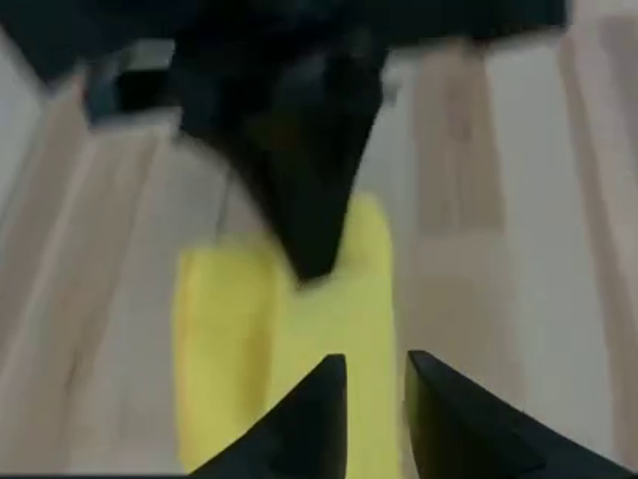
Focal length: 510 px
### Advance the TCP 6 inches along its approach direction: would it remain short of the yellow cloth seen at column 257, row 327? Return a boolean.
False

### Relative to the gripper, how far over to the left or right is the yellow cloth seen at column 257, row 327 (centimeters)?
4 centimeters left

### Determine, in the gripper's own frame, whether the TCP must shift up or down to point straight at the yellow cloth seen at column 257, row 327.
Down

